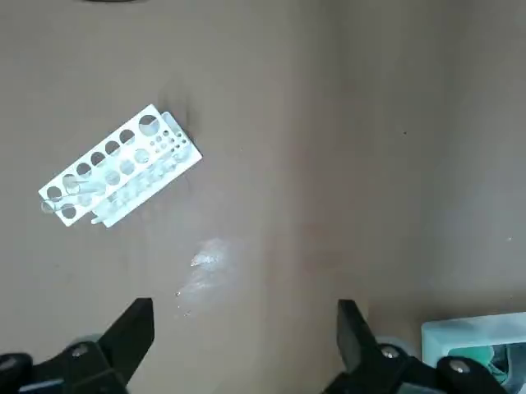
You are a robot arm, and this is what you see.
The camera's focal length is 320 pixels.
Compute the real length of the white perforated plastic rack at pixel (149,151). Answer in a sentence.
Tip to tip, the white perforated plastic rack at pixel (149,151) measures about 23.6cm.

